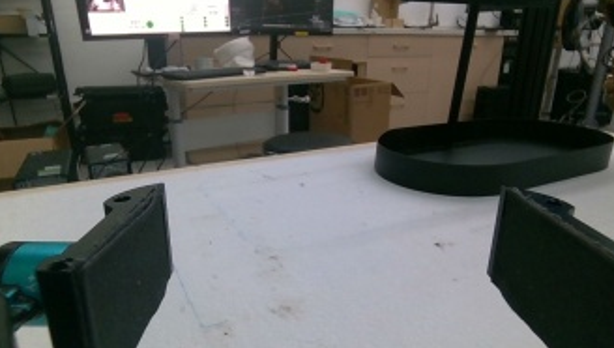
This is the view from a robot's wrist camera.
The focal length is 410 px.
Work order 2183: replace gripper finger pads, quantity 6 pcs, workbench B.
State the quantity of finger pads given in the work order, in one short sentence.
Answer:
The work order lists 6 pcs of gripper finger pads.
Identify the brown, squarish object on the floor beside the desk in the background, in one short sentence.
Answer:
It is a cardboard box.
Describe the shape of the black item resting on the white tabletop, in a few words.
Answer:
A shallow oval with rounded ends
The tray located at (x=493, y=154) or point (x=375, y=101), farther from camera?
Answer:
point (x=375, y=101)
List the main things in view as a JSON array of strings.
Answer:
["gripper fingers", "white tabletop", "black tray", "monitors", "desk", "cardboard boxes", "drawers", "shelving"]
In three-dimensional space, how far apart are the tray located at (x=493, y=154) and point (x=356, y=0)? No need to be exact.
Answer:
approximately 2.8 m
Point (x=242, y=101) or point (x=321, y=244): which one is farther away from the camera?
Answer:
point (x=242, y=101)
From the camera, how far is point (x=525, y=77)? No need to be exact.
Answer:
approximately 1.8 m
